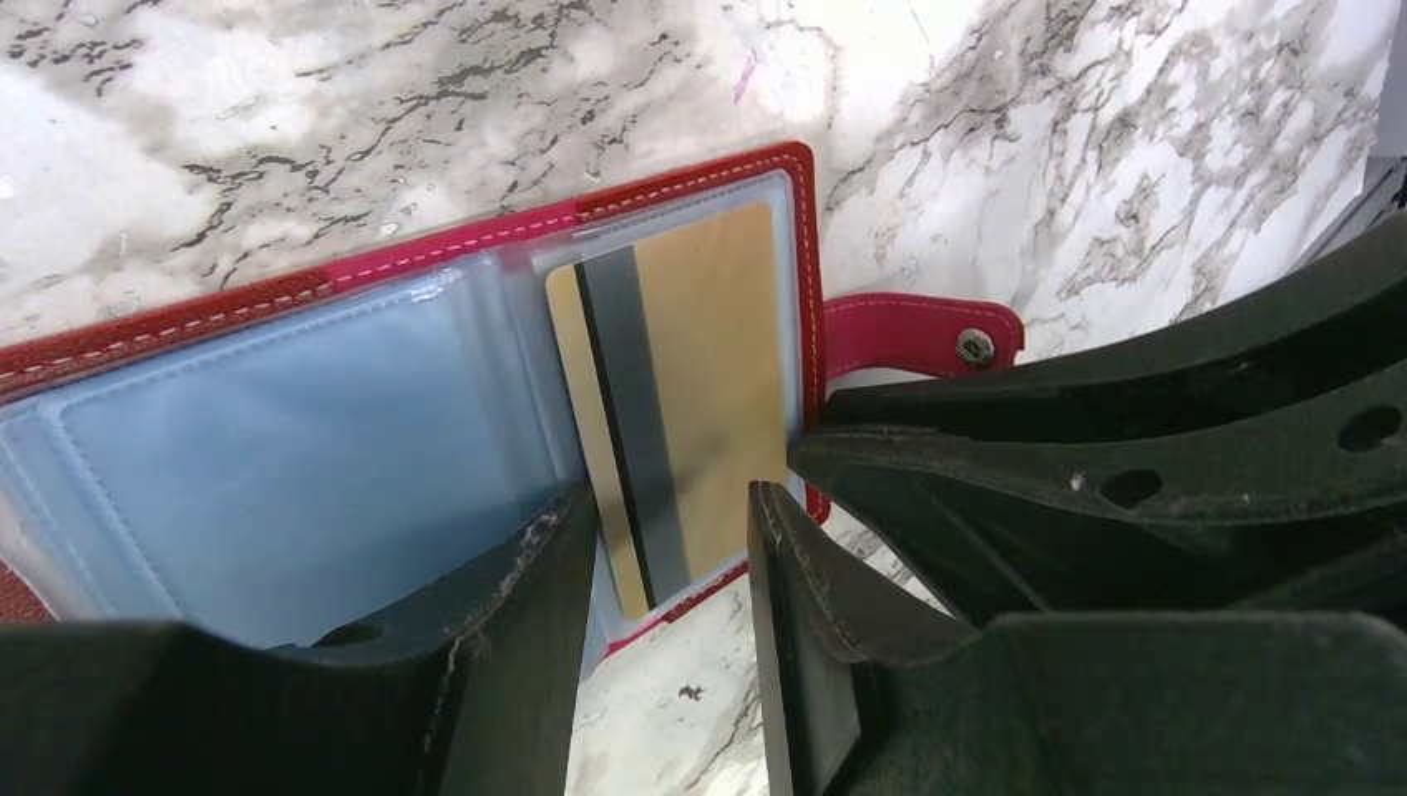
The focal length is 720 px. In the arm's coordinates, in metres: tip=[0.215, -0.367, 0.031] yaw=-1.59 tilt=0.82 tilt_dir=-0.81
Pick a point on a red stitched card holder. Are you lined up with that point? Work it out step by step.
Red stitched card holder: pixel (271, 435)
Where the gripper would land if lowered vertically: (646, 479)
Offset right in the image: about -0.068 m
Offset up in the image: about 0.026 m
Image right, in the arm's axes = (cos(yaw), sin(yaw)) = (cos(-1.59), sin(-1.59)) = (-0.019, -1.000)
Image up, in the arm's axes = (-sin(yaw), cos(yaw)) = (1.000, -0.019)
Move = offset right * image right + offset up * image up = -0.068 * (-0.019, -1.000) + 0.026 * (1.000, -0.019) = (0.027, 0.068) m
New position = tip + move = (0.215, -0.367) + (0.027, 0.068) = (0.242, -0.299) m
Distance to move = sqrt(0.027^2 + 0.068^2) = 0.073 m
Lined up (within 0.02 m)? 0.073 >= 0.02, so no
